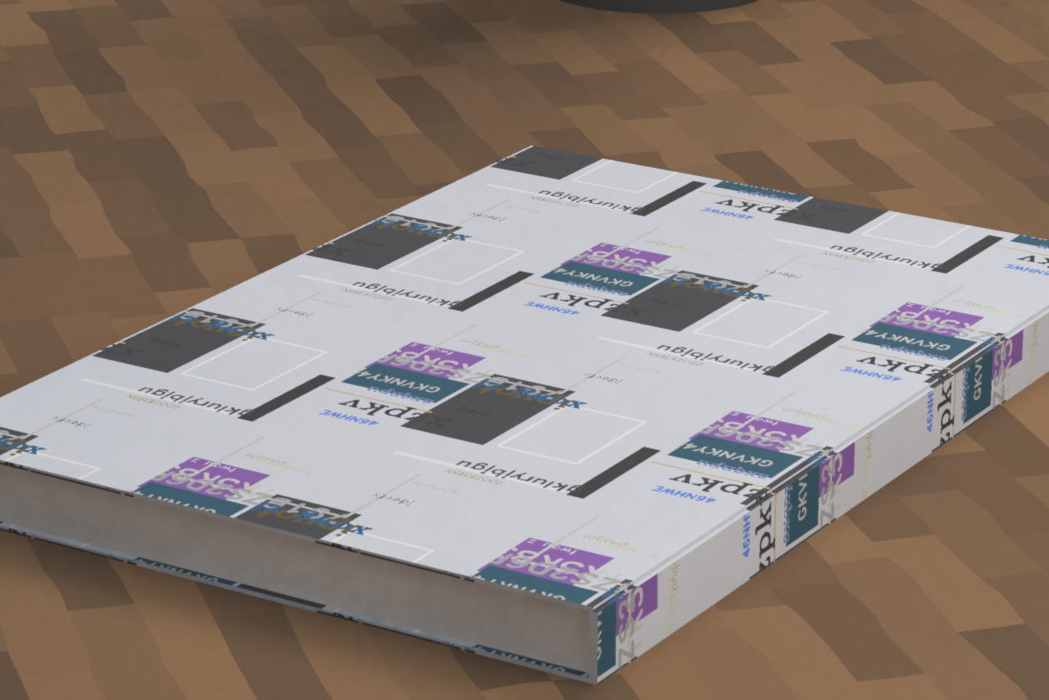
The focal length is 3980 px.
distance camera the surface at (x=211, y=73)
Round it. 1.15 meters
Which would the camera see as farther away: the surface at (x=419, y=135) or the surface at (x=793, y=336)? the surface at (x=419, y=135)
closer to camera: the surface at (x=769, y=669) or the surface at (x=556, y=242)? the surface at (x=769, y=669)
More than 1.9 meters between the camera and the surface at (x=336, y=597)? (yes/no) no
